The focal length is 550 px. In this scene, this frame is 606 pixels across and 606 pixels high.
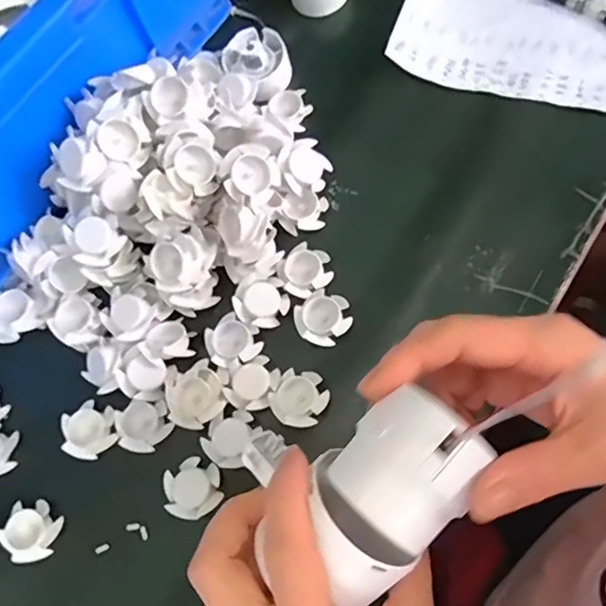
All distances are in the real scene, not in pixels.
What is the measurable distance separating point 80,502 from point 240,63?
14.74 inches

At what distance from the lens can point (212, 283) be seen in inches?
17.18

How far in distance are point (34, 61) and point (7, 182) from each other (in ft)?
0.289

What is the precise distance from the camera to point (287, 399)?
1.267 ft

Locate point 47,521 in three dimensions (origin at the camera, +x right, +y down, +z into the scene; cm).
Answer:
(-18.0, 15.8, 39.1)

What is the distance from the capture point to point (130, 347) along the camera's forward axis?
0.417 m

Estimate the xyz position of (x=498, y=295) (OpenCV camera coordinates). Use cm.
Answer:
(14.5, -0.4, 39.3)

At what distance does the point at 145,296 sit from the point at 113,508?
156mm

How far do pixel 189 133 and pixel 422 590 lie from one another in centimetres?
33.6

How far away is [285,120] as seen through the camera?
475 mm

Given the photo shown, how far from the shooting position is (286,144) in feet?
1.403

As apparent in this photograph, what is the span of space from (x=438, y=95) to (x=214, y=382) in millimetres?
301

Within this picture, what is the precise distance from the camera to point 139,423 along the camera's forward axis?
1.337ft

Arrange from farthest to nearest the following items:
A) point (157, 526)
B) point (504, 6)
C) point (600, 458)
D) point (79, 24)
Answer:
point (504, 6)
point (79, 24)
point (157, 526)
point (600, 458)

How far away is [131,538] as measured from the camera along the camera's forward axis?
0.383m

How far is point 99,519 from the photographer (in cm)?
39.1

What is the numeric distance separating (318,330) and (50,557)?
249 mm

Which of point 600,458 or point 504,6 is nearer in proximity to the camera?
point 600,458

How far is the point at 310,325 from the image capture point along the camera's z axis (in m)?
0.409

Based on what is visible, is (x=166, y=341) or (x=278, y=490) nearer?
(x=278, y=490)

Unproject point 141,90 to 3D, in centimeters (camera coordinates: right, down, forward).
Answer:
(-11.2, -14.8, 42.5)

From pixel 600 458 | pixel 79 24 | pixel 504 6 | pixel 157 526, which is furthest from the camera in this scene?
pixel 504 6

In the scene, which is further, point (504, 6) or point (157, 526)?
point (504, 6)
